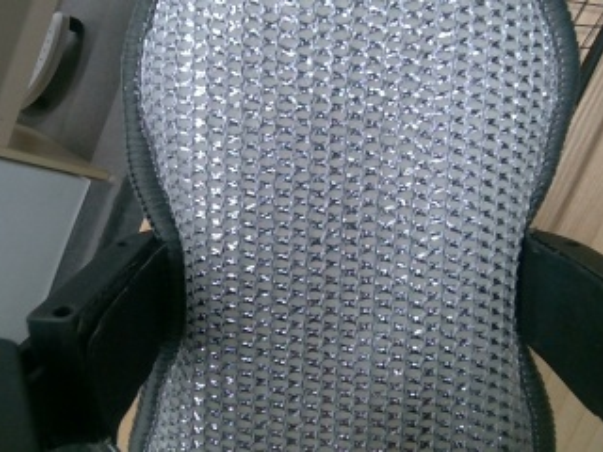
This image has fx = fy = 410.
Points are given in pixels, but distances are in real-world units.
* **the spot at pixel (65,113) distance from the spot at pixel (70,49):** 9.6 inches
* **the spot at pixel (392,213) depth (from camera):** 3.2 inches
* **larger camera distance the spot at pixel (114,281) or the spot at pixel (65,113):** the spot at pixel (65,113)
